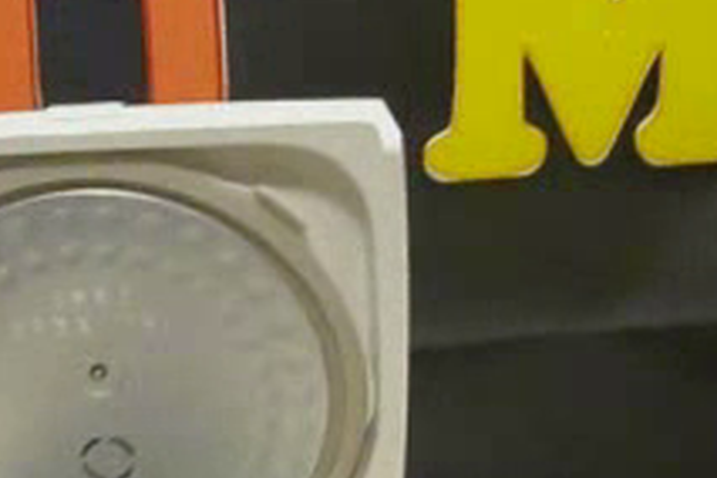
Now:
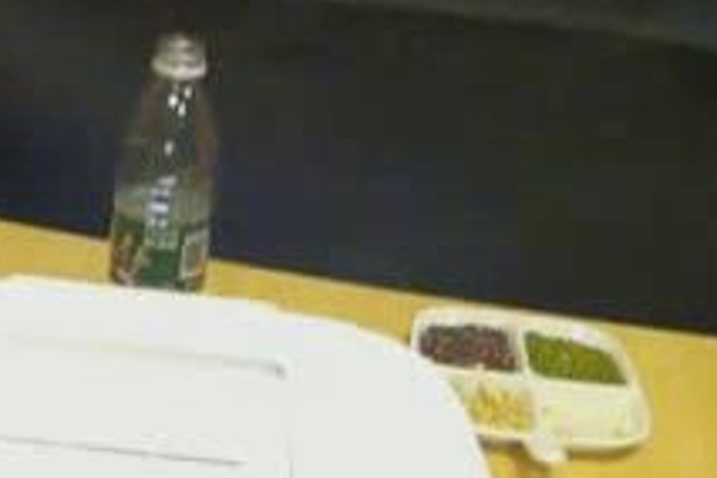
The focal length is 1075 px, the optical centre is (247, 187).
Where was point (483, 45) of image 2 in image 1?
[457, 364]
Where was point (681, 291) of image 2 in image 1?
out of view
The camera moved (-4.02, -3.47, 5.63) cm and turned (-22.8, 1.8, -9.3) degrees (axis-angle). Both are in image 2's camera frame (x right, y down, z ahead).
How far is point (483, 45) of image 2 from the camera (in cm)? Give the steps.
In image 1: (457, 364)
Lens distortion: too large to triangulate
Depth ≈ 84.7 cm
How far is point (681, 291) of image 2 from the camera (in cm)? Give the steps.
In image 1: out of view, so can't triangulate
Depth ≈ 92.1 cm
